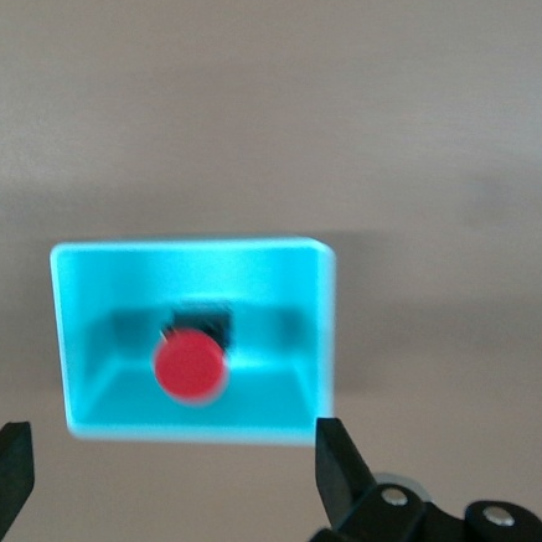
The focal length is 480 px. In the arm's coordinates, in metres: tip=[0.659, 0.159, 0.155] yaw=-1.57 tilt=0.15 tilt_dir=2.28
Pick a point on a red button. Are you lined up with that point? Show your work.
Red button: pixel (191, 365)
Where the gripper would land: (205, 342)
Offset right in the image ≈ -0.007 m
Offset up in the image ≈ -0.011 m
Image right, in the arm's axes = (cos(yaw), sin(yaw)) = (cos(-1.57), sin(-1.57)) = (0.001, -1.000)
Image up, in the arm's axes = (-sin(yaw), cos(yaw)) = (1.000, 0.001)
Move = offset right × image right + offset up × image up = -0.007 × (0.001, -1.000) + (-0.011) × (1.000, 0.001) = (-0.011, 0.007) m
New position = tip + move = (0.659, 0.159) + (-0.011, 0.007) = (0.648, 0.166) m
Distance to move = √((-0.011)² + 0.007²) = 0.013 m
Lined up (within 0.02 m)? 0.013 < 0.02, so yes
